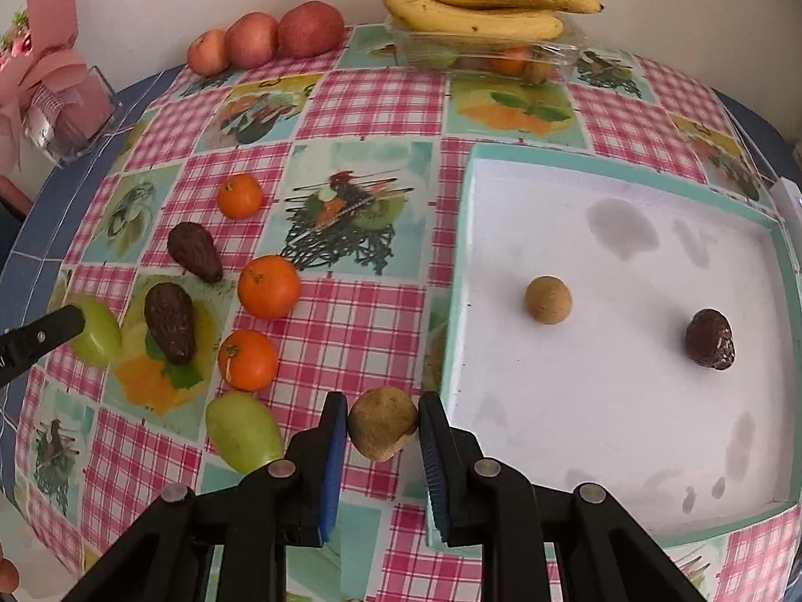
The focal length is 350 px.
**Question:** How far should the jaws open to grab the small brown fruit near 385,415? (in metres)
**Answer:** 0.026 metres.

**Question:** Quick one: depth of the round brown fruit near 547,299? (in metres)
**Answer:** 0.169 metres.

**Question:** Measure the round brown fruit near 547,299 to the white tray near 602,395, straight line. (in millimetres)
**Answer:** 66 millimetres.

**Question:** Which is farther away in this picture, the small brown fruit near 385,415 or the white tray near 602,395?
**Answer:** The white tray.

